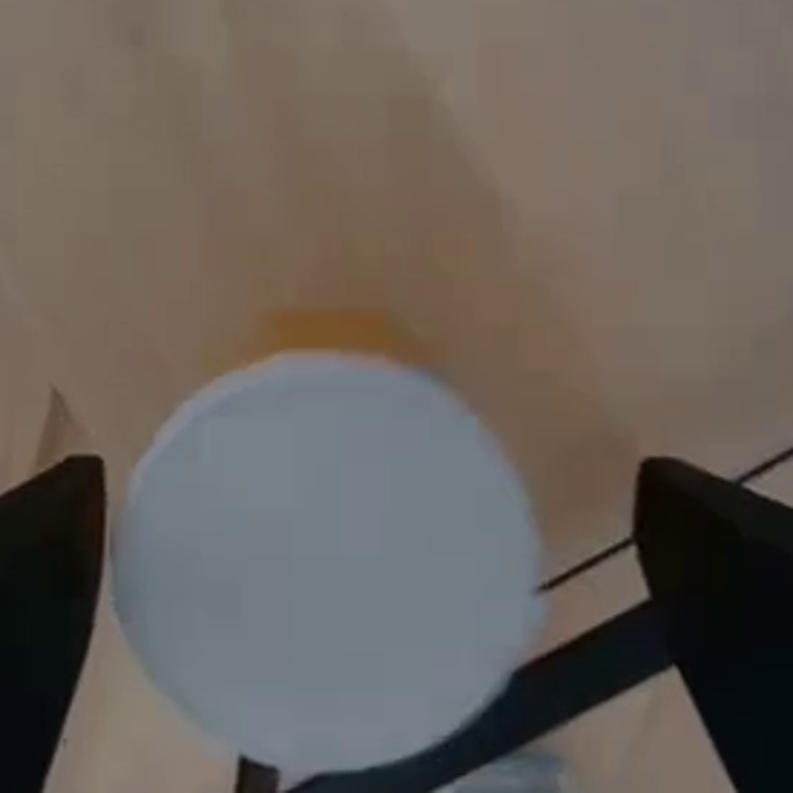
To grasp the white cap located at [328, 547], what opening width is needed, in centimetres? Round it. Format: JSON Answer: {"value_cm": 5}
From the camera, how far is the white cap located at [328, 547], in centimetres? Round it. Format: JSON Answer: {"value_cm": 10}
